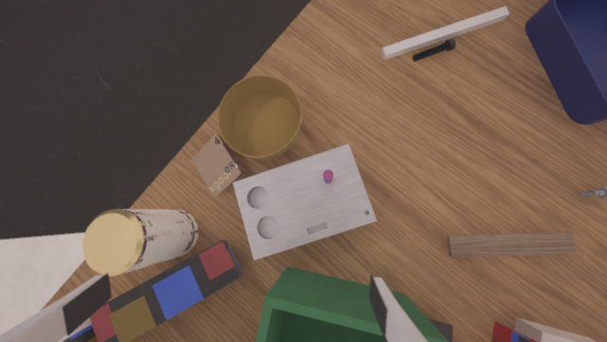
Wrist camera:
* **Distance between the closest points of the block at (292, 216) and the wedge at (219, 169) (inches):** 0.2 in
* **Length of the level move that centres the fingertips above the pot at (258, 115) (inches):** 6.5 in
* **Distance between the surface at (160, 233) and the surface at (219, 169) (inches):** 4.6 in
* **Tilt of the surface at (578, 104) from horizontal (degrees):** 90 degrees
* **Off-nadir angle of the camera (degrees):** 10 degrees
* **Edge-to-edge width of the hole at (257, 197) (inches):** 1.2 in
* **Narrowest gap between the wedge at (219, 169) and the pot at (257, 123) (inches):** 0.4 in
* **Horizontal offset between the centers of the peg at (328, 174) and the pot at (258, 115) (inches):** 4.9 in
